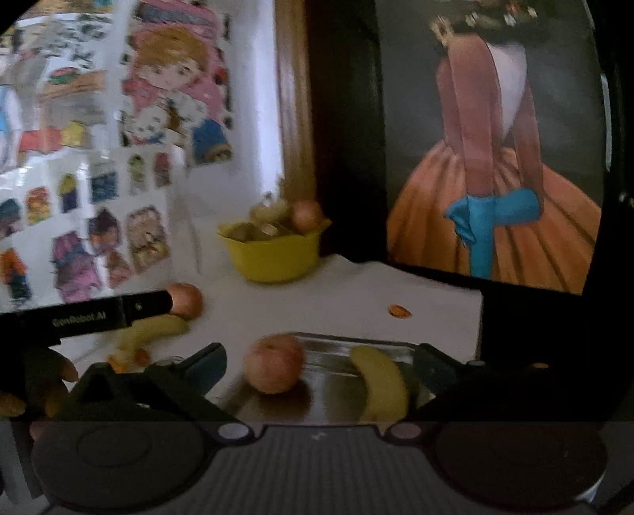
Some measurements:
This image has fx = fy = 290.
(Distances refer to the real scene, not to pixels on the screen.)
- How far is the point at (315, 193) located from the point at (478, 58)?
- The distance of the point at (315, 193) from the point at (478, 58) is about 53.5cm.
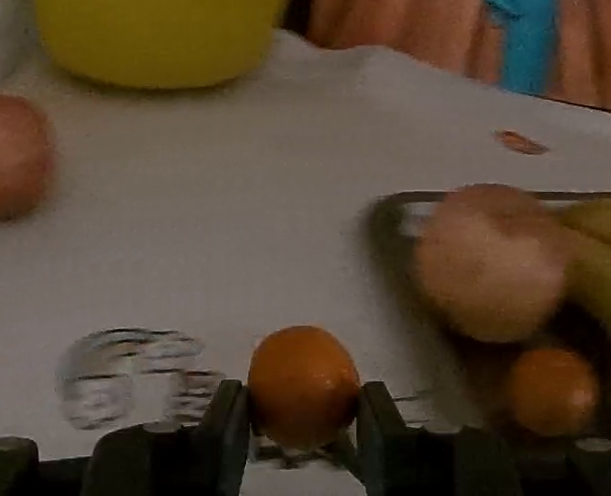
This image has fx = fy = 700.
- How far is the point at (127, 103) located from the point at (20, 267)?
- The distance of the point at (127, 103) from the point at (20, 267) is about 18.2cm.
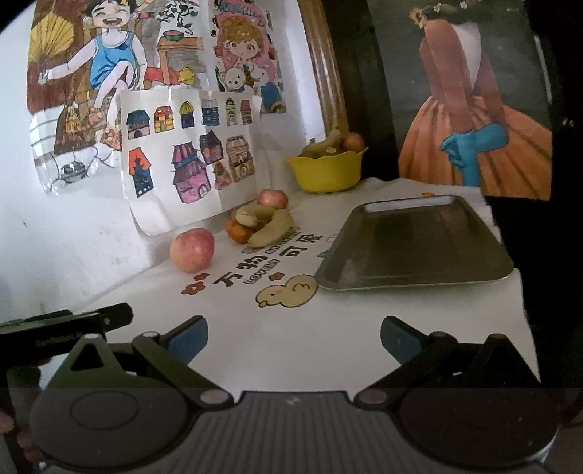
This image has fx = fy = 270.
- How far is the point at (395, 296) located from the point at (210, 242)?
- The distance of the point at (395, 296) from the point at (210, 242) is about 25.3cm.
